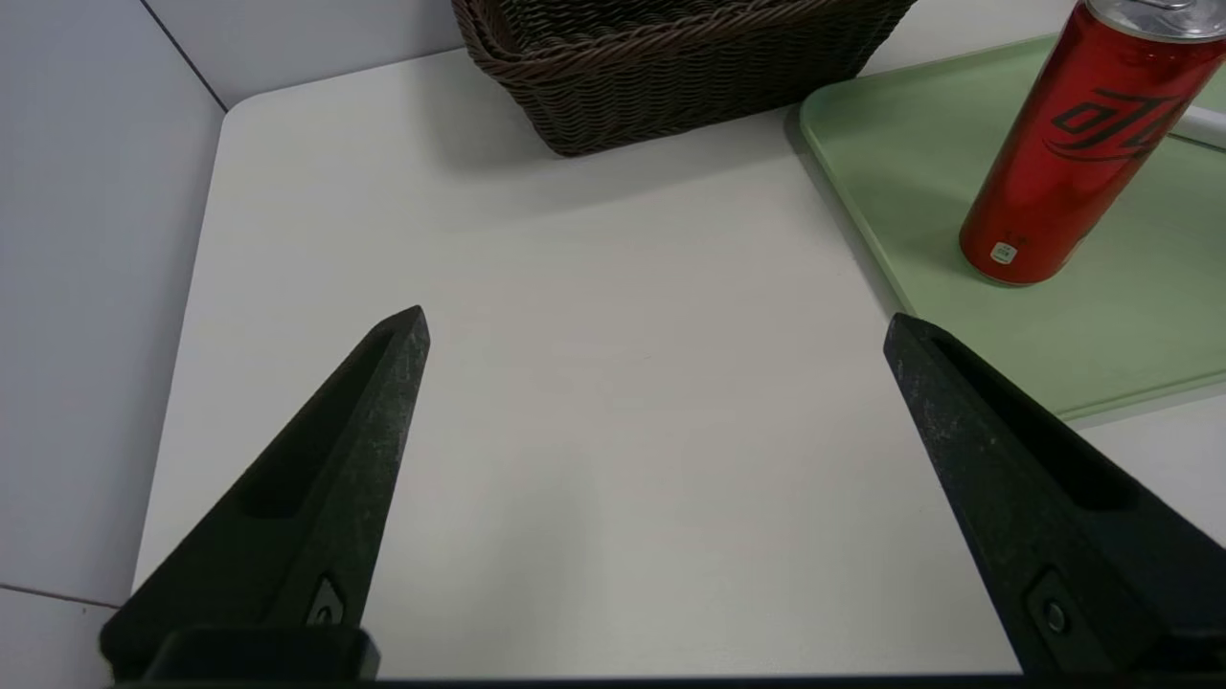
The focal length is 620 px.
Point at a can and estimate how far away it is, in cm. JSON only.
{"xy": [1073, 154], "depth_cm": 26.6}
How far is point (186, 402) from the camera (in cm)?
36.6
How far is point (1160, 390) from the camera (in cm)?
30.2
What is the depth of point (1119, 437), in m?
0.294
